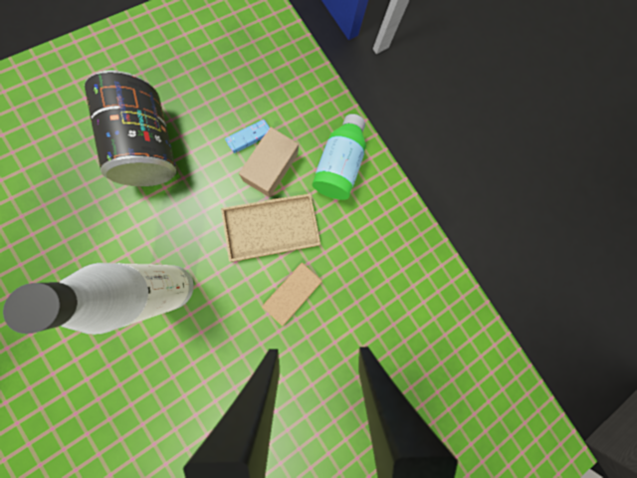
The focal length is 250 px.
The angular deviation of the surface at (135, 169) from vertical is 0°.
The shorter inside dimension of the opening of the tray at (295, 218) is 67 mm.
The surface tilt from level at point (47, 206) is 0°.
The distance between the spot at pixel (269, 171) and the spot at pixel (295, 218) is 71 mm.
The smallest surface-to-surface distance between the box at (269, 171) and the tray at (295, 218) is 7 mm.
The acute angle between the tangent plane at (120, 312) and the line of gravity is 24°.
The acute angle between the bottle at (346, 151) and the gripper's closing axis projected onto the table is 69°.
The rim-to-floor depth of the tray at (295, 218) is 9 mm.
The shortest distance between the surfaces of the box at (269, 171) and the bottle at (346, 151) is 35 mm.
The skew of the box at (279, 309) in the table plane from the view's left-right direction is 48°.
